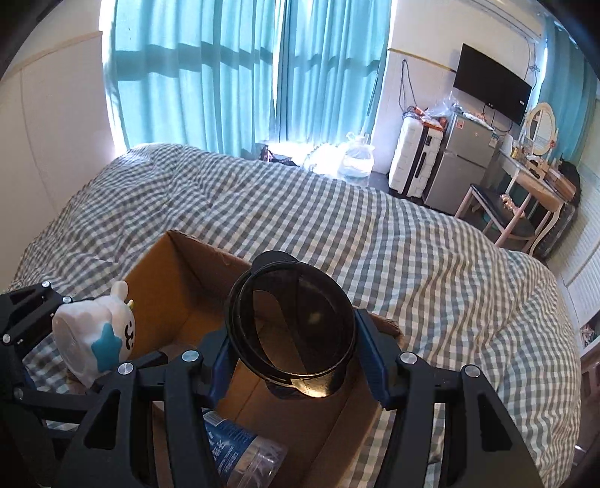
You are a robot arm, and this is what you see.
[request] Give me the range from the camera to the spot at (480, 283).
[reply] Approximately 0.275 meters
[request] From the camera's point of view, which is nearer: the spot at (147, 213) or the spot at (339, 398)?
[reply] The spot at (339, 398)
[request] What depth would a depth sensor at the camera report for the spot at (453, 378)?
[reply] Approximately 0.061 meters
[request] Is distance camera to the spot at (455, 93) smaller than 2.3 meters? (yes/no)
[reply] Yes
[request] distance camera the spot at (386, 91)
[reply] Approximately 1.461 meters
